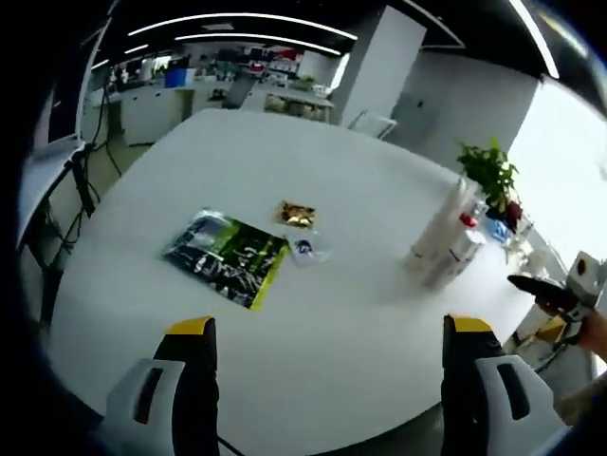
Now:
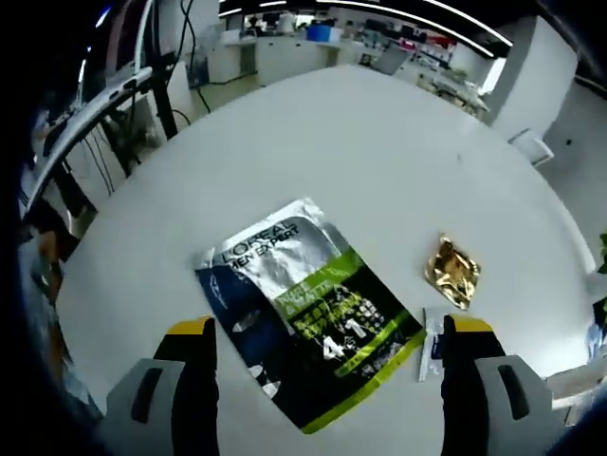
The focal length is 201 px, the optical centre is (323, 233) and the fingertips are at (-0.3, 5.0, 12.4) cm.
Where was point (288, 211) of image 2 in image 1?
[198, 215]
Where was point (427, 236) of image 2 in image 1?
[275, 202]
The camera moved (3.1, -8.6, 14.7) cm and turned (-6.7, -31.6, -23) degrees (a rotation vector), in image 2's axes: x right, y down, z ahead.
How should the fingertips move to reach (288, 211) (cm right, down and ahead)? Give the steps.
Match in image 1: (198, 215)
Lens distortion: too large to triangulate
Estimated depth ~ 17.6 cm
Right of the camera = (x - centre x) * depth / focal length = (288 - 323) * 17.6 / 201 = -3.1 cm
Down from the camera = (y - centre y) * depth / focal length = (211 - 233) * 17.6 / 201 = -1.9 cm
From the fingertips = (right, down, depth) - fingertips = (-3.1, -1.9, 17.6) - (-0.3, 5.0, 12.4) = (-2.8, -6.9, 5.2) cm
If I closed now, would that point be between the fingertips? no
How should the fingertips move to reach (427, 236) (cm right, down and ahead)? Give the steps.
Match in image 1: (275, 202)
Lens distortion: small
With the camera's turn undone = (275, 202) rotated by (6.7, 31.6, 23) degrees = (409, 181)
Shift in y = 181 - 236 = -55 px
Pixels from centre = 181 - 233 = -52 px
Depth = (focal length * move down - pixels from centre * move ahead) / shift = (201 * (-8.6) - (-52) * 14.7) / (-55) = (-1728.6 - (-764.4)) / (-55) = -964.2 / (-55) = 17.5 cm
Right of the camera ~ 10.0 cm
Down from the camera ~ 0.3 cm
From the fingertips = (right, down, depth) - fingertips = (10.0, 0.3, 17.5) - (-0.3, 5.0, 12.4) = (10.3, -4.7, 5.1) cm
If I closed now, would that point be between the fingertips? no
